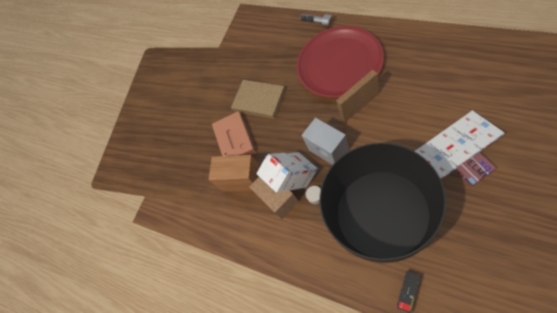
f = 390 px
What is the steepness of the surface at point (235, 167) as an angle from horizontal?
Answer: 0°
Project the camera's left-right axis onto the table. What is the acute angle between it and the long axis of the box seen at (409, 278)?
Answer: 68°
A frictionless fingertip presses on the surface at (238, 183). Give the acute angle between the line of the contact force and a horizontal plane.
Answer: 0°
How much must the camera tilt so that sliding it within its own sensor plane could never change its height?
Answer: 29°
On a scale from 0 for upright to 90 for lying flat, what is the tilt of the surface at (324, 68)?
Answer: 90°
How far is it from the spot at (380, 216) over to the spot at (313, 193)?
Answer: 0.126 meters
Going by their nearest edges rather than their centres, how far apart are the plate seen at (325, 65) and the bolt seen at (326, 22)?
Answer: 0.007 meters
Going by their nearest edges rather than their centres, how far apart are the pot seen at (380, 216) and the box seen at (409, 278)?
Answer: 0.019 meters
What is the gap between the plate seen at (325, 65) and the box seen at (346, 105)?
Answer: 0.009 meters
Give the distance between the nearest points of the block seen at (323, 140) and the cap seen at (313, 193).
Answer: 0.055 meters
